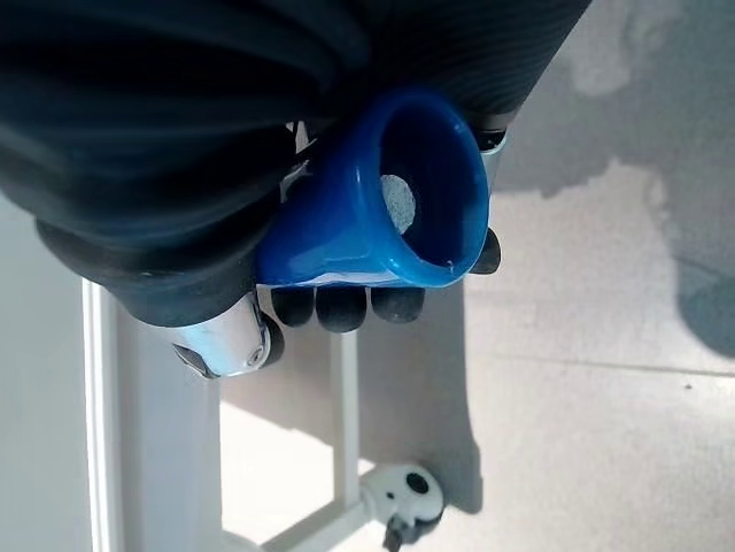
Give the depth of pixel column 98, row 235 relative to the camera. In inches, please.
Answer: 2.4in
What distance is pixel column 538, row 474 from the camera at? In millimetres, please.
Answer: 550mm
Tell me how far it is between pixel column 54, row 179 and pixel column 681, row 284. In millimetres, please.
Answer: 594mm
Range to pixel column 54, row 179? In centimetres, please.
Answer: 5.3cm
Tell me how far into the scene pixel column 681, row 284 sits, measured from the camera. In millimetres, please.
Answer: 444mm
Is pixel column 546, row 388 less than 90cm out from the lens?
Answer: yes
